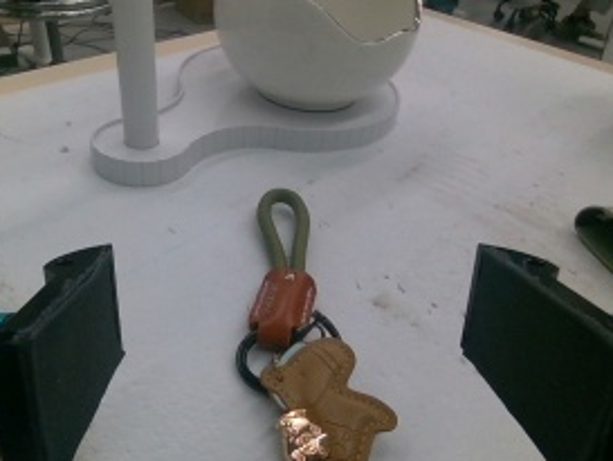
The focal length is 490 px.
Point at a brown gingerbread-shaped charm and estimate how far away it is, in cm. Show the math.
Position in the image: (306, 376)
Opposite edges: (285, 443), (389, 407)
Size in the image = sqrt((389 - 285)^2 + (443 - 407)^2) = 110 px
Actual size ≈ 3.8 cm
Distance from the camera = focal length * actual size / size in the image = 490 * 3.8 / 110 = 16.9 cm
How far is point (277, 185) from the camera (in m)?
0.290
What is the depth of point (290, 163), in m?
0.311
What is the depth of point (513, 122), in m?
0.398
